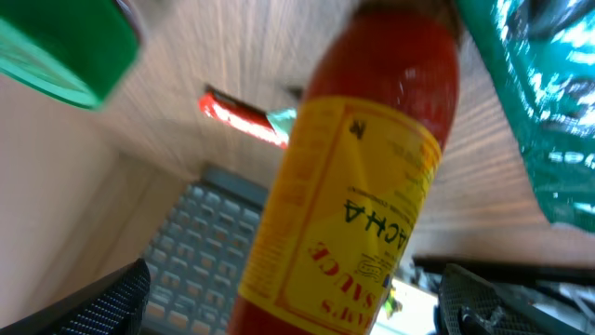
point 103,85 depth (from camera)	8.9cm
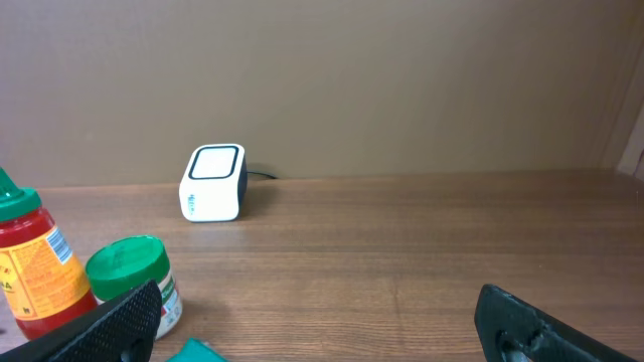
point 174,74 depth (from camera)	56.9cm
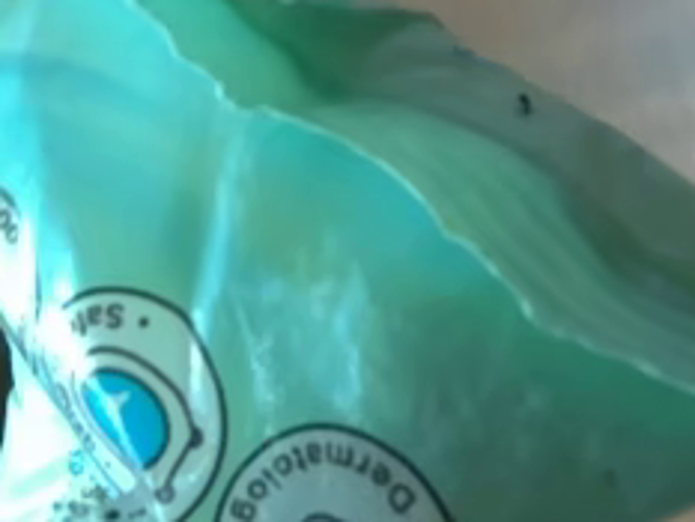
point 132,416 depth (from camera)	7.1cm
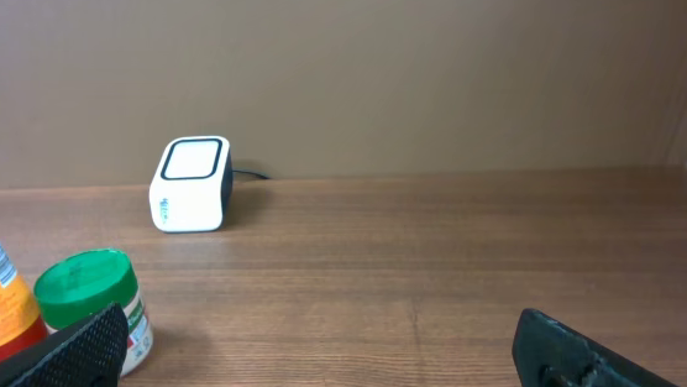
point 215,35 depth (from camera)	54.2cm
